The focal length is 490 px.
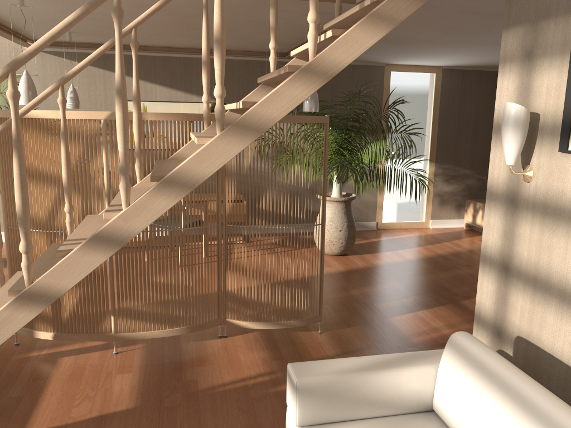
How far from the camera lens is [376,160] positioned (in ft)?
19.4

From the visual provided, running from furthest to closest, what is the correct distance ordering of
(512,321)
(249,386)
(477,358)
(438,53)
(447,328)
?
(438,53)
(447,328)
(249,386)
(512,321)
(477,358)

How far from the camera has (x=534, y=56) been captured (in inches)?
86.5

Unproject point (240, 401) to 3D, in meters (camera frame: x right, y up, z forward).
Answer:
(-0.26, -1.09, 2.87)

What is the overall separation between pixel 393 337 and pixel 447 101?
4676mm

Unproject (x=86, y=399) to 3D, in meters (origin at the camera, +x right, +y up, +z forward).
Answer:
(-1.16, -1.07, 2.87)

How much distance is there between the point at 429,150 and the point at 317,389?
19.6 ft

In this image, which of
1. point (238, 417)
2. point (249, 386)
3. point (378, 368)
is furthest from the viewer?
point (249, 386)

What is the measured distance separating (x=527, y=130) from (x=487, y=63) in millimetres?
5164

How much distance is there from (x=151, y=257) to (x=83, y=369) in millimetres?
828

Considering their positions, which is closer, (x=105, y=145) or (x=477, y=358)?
(x=477, y=358)

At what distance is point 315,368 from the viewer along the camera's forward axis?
6.91 ft

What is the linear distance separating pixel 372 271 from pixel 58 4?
12.7 feet

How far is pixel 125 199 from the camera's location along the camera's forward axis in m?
2.18

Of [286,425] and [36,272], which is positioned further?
[36,272]

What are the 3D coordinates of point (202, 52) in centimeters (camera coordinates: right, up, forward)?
(-51, 99, 302)

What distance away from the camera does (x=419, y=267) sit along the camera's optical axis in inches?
219

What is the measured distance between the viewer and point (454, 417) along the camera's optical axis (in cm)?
197

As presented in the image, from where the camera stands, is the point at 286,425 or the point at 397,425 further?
the point at 286,425

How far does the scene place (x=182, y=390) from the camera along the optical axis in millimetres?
2972

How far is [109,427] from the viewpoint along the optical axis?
261 centimetres

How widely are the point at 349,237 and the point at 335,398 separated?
3.86 meters

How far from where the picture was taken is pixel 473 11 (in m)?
3.55
